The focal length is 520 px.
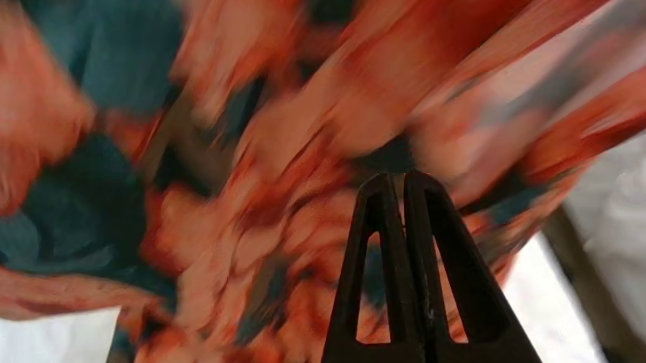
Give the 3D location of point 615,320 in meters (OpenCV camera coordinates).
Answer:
(0.759, 0.360, 1.258)

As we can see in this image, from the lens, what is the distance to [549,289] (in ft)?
2.505

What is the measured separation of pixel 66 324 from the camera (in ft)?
1.790

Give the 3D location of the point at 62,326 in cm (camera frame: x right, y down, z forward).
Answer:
(-27.2, 15.2, 54.3)

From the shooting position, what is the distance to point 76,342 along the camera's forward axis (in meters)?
0.539

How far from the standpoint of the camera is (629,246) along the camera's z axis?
3.627 feet

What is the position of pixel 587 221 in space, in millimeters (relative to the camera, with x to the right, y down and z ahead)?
(652, 99, 1217)

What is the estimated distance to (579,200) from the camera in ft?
4.044

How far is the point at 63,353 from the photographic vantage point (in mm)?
531

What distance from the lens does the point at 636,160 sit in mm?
1079

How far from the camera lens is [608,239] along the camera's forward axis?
1139 millimetres

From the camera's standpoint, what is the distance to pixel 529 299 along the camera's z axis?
73.7cm
